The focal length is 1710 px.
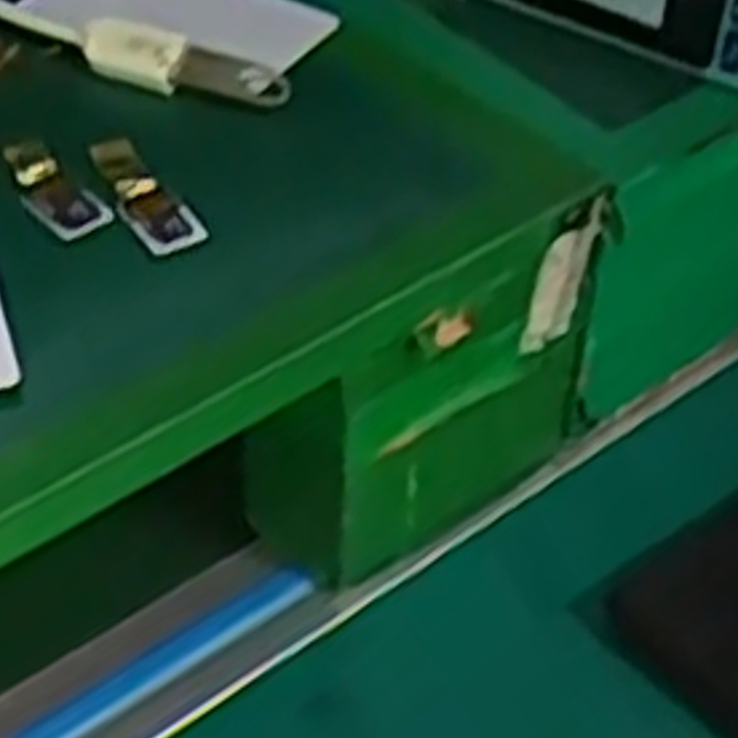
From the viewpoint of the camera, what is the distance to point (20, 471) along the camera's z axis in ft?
1.234

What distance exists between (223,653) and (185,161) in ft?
0.447

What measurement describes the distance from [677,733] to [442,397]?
113mm

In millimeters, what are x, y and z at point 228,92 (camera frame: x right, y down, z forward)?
(-40, -78, 488)

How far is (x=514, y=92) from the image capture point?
0.503 m

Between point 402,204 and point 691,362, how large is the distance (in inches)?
5.64

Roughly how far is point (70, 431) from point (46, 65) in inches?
5.87

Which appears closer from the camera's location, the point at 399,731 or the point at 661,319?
the point at 399,731

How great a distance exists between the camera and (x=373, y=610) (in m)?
0.491

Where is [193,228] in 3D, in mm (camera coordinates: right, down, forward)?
(-45, -36, 445)

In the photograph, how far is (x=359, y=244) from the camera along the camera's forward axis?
44.9 centimetres

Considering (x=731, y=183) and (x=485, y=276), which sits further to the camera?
(x=731, y=183)

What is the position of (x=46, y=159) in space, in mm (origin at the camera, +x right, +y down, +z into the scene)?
(-85, -55, 458)

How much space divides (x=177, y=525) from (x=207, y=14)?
15.3 centimetres

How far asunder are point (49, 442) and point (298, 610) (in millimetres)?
128

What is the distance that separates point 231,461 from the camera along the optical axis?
19.94 inches

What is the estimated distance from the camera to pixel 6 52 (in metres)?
0.498

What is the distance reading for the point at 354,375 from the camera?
0.438 m

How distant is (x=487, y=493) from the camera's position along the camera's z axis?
51.5 cm

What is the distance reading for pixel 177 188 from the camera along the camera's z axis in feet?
1.501
